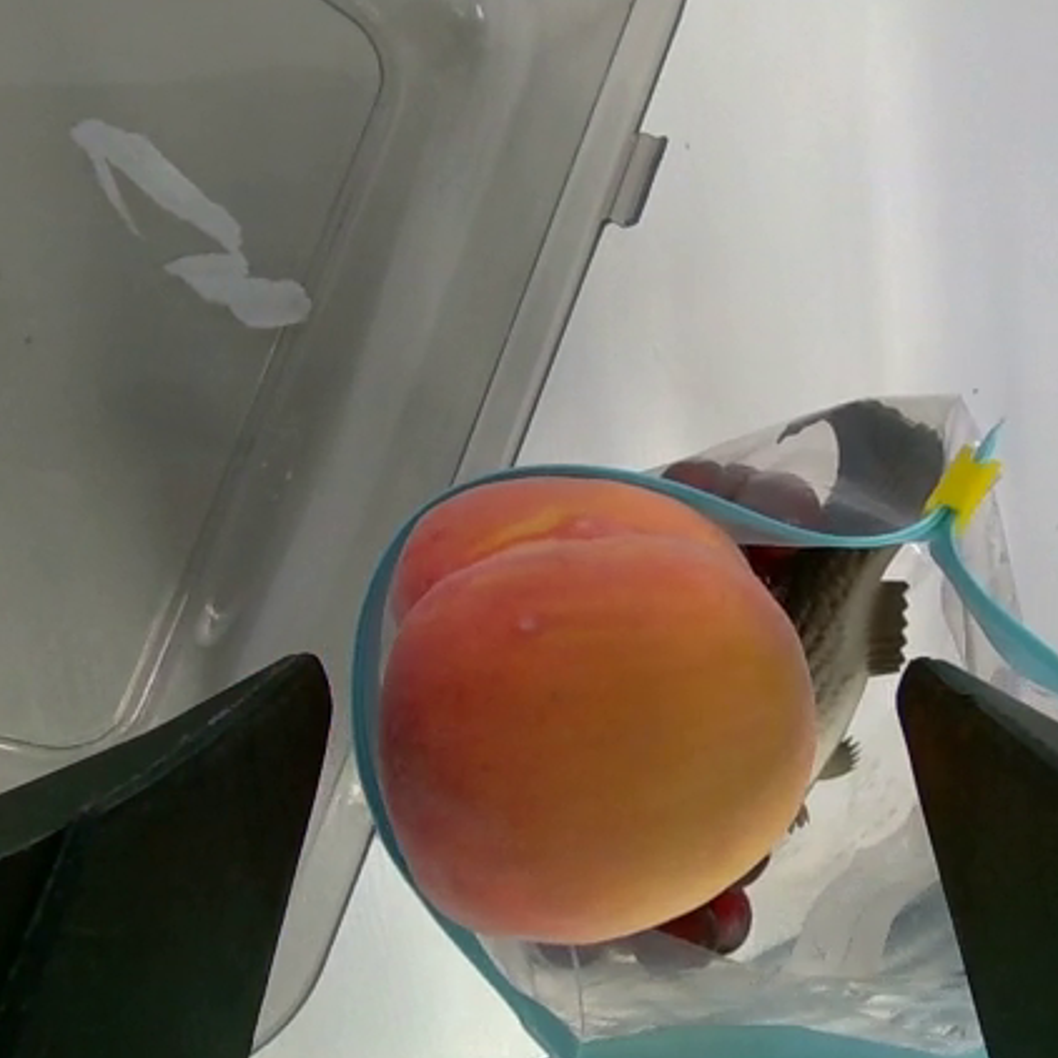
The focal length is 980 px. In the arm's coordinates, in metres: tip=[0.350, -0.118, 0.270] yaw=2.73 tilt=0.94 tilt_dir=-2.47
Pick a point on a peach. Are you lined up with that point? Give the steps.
Peach: pixel (597, 700)
Going straight down, the gripper lands at: (620, 679)
Offset right in the image ≈ -0.006 m
Offset up in the image ≈ -0.001 m
Image right, in the arm's axes = (cos(yaw), sin(yaw)) = (cos(2.73), sin(2.73)) = (-0.916, 0.400)
Image up, in the arm's axes = (-sin(yaw), cos(yaw)) = (-0.400, -0.916)
Move = offset right × image right + offset up × image up = -0.006 × (-0.916, 0.400) + (-0.001) × (-0.400, -0.916) = (0.006, -0.001) m
Target = tip + move = (0.350, -0.118) + (0.006, -0.001) = (0.356, -0.119) m
Distance to move = √(0.006² + (-0.001)²) = 0.006 m
Lined up (within 0.02 m)? 0.006 < 0.02, so yes
